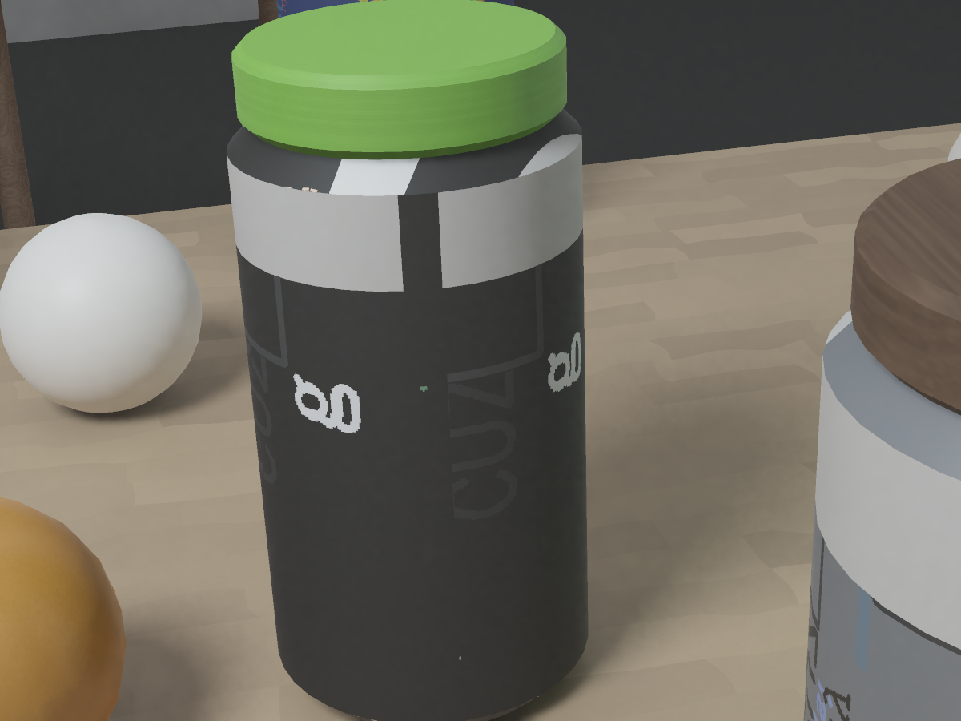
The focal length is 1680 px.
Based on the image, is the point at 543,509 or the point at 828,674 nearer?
the point at 828,674

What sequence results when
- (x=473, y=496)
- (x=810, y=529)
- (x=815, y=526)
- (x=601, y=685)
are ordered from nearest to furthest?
1. (x=815, y=526)
2. (x=473, y=496)
3. (x=601, y=685)
4. (x=810, y=529)

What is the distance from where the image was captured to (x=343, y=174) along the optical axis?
294 millimetres

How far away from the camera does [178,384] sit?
502 mm

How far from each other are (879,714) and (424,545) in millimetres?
118

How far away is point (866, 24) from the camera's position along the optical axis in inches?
135.54

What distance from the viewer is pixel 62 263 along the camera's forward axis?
45.6 cm

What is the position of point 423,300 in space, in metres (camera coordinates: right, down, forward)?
(-0.010, -0.011, 0.299)

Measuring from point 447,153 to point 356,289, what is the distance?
0.096 ft

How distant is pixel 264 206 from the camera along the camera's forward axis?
303 mm

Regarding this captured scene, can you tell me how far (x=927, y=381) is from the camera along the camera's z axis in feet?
0.665

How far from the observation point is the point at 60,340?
454 mm

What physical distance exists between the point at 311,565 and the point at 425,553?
0.025 m

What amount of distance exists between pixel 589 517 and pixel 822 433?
196 millimetres

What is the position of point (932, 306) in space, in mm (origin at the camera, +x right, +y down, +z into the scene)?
(53, -6, 199)

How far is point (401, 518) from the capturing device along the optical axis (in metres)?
0.318

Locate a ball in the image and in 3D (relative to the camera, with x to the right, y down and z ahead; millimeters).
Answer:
(100, 312), at (-102, -13, 453)

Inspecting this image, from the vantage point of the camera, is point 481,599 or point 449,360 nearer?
point 449,360
